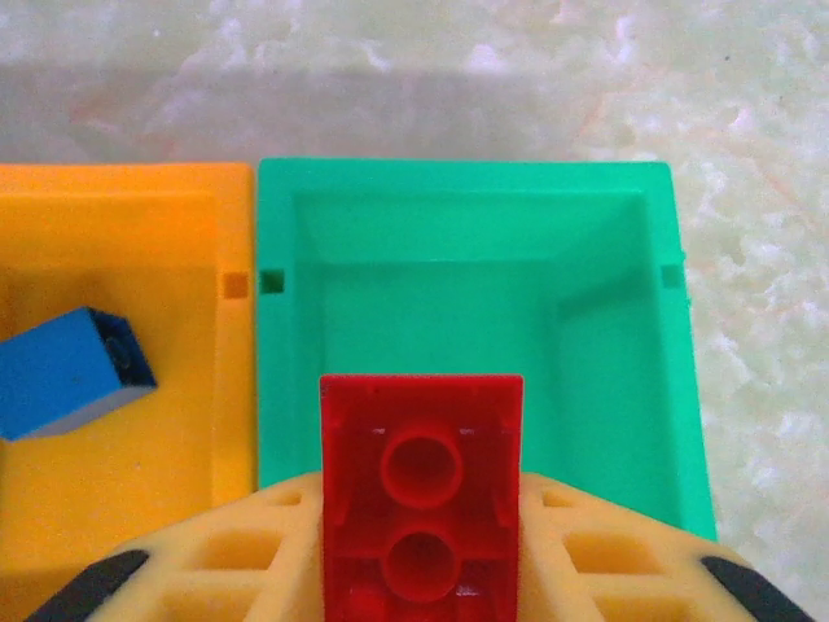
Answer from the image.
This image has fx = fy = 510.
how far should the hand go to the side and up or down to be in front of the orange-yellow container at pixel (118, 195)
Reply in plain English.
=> Needs 8.2cm left and 3.4cm up to point at the orange-yellow container at pixel (118, 195).
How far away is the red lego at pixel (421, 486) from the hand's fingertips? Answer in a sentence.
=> It measures 1.2cm.
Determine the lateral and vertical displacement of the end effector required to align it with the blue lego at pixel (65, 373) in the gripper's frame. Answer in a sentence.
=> To center the blue lego at pixel (65, 373) on the tool axis, the gripper moves 11.9cm left and 2.8cm down.
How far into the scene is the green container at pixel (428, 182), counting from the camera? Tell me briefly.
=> Approximately 14.3cm.
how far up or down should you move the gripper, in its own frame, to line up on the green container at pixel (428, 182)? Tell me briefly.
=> Should be 3.4cm up.
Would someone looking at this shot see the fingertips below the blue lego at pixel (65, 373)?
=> Yes.
